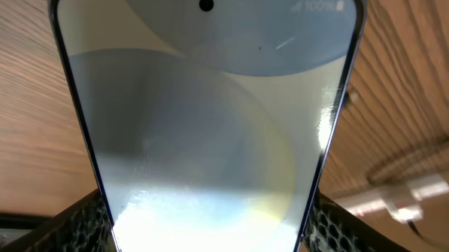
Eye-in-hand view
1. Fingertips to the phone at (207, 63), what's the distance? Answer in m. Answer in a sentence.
The straight-line distance between the gripper tips and the phone at (207, 63) is 0.057 meters.
